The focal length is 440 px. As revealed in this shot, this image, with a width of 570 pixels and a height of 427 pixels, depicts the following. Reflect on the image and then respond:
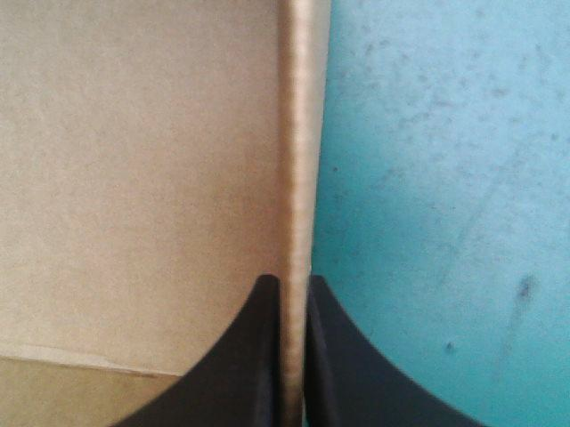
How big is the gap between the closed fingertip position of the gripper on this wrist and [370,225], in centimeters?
6.6

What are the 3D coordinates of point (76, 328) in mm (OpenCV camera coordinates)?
(-95, 62, 204)

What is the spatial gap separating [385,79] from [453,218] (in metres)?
0.059

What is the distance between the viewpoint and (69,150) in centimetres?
18.1

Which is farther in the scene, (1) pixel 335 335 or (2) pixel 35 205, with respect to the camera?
(2) pixel 35 205

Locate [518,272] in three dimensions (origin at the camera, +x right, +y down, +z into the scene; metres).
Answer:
(0.090, 0.031, 0.171)

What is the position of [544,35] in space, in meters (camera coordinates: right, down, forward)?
(0.091, -0.055, 0.156)

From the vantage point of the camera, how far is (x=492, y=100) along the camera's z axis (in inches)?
6.37

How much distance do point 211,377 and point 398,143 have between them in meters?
0.121

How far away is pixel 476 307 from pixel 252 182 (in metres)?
0.101

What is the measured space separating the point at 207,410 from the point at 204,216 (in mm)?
122

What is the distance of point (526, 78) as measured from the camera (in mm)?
159

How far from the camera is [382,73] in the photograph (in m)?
0.166

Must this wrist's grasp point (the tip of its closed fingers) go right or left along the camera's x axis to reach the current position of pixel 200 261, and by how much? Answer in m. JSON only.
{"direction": "left", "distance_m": 0.037}

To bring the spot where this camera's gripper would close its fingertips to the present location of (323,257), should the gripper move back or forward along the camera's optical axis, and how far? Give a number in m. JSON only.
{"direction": "forward", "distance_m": 0.058}

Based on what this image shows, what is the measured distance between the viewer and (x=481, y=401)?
0.181 meters

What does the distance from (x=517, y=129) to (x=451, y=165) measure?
0.026 metres

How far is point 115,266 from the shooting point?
192 mm

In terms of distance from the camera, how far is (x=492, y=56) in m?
0.159

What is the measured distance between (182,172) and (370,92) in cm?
8.0

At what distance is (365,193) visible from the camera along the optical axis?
17.4cm

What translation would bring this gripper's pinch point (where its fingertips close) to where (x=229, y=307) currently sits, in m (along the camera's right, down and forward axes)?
(-0.025, 0.017, 0.065)

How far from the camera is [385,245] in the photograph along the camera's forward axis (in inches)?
6.93

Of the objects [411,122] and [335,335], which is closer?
[335,335]

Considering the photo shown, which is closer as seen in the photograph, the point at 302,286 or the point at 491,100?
the point at 302,286
